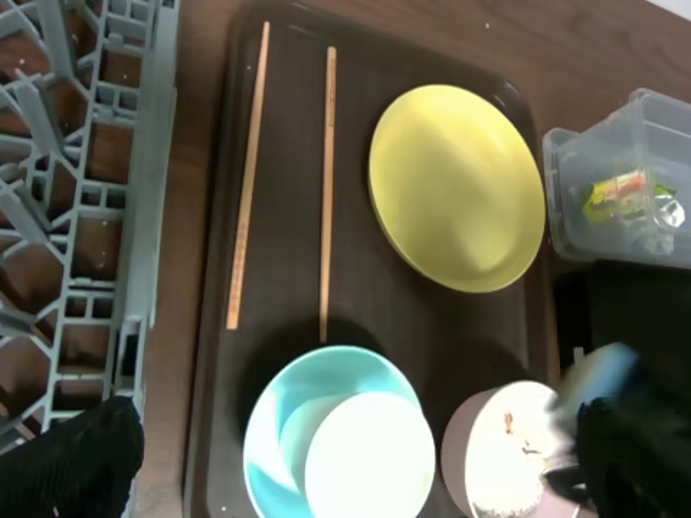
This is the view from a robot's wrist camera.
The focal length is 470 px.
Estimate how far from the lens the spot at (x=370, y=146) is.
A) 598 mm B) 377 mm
B
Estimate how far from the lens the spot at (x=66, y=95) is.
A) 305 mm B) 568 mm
A
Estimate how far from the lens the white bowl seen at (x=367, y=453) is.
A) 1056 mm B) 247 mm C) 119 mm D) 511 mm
B
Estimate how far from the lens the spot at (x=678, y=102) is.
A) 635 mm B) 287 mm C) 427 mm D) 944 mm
C
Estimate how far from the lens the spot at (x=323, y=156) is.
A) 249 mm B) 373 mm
B
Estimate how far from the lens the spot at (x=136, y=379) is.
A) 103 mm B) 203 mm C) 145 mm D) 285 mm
B
